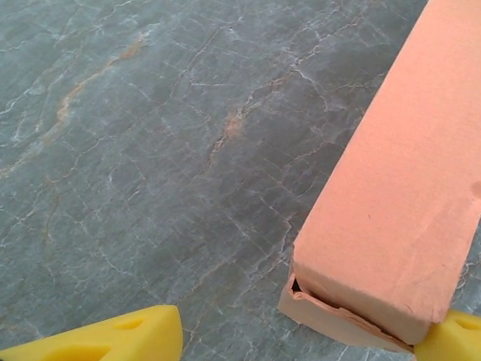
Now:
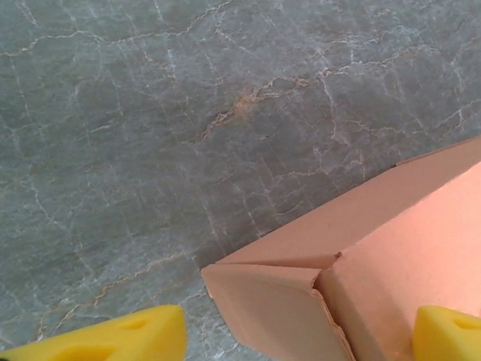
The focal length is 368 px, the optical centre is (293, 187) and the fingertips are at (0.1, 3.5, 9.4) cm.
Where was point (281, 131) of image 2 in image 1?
[274, 128]
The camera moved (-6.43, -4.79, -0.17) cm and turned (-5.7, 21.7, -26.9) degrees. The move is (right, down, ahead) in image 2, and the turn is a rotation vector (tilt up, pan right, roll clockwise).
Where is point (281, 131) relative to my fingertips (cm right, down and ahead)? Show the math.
Match in image 1: (274, 128)
Lens distortion: small
With the camera's turn undone = (274, 128) rotated by (5.7, -21.7, 26.9) degrees = (170, 47)
Disparity in x = 170 − 281 = -111 px
Pixels from centre = 170 − 293 = -123 px
Depth = (focal length × move right − pixels from centre × move ahead) ÷ disparity = (368 × (-6.43) − (-123) × (-0.17)) ÷ (-111) = (-2366.24 − 20.91) ÷ (-111) = -2387.15 ÷ (-111) = 21.5 cm
Right of the camera = (x − centre x) × depth ÷ focal length = (281 − 293) × 21.5 ÷ 368 = -0.7 cm
Down from the camera = (y − centre y) × depth ÷ focal length = (131 − 187) × 21.5 ÷ 368 = -3.3 cm
Offset = (right, down, depth) − fingertips = (-0.7, -3.3, 21.5) − (0.1, 3.5, 9.4) = (-0.8, -6.8, 12.1) cm
Between the fingers? no
